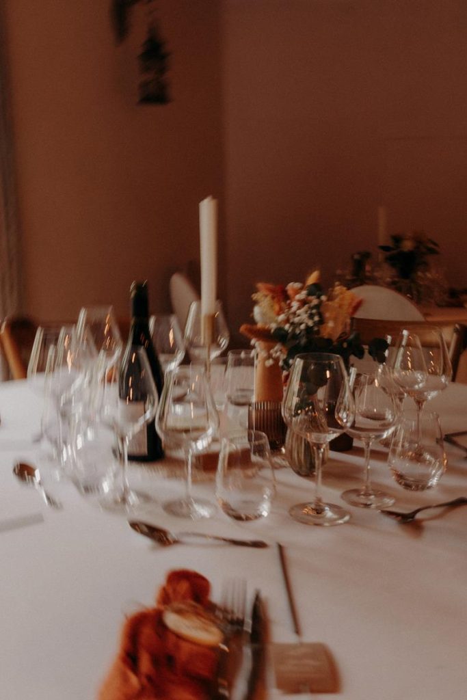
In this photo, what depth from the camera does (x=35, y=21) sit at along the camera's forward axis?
2.98 meters

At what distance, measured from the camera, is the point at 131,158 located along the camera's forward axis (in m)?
3.75

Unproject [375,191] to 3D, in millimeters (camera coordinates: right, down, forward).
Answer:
(1078, -1205, 4902)

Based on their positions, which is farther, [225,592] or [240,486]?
[240,486]

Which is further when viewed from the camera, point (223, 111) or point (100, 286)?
point (223, 111)

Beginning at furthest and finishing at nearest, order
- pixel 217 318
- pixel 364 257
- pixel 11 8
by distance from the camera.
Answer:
pixel 364 257 → pixel 11 8 → pixel 217 318

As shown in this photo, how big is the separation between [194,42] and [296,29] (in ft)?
2.67

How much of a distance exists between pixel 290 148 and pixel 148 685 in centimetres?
469

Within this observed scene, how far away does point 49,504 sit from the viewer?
1039mm

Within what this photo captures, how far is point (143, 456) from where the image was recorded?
1.23 metres

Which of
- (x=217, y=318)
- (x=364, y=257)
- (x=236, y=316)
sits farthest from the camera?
(x=236, y=316)

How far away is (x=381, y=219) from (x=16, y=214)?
294cm

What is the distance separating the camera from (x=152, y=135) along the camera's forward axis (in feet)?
12.9

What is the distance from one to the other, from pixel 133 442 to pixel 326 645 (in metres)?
0.64

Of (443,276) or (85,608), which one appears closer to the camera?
(85,608)

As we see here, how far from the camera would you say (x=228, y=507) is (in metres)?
0.97

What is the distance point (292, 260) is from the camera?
5.02 metres

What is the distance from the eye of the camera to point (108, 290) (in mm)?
3645

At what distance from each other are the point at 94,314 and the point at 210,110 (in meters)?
3.41

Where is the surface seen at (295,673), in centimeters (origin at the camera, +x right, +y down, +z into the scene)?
(6, 31, 62)

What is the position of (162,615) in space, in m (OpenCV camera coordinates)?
(-0.08, 0.28, 0.68)

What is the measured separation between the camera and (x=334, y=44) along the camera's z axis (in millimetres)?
4691

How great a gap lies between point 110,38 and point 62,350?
2772 millimetres
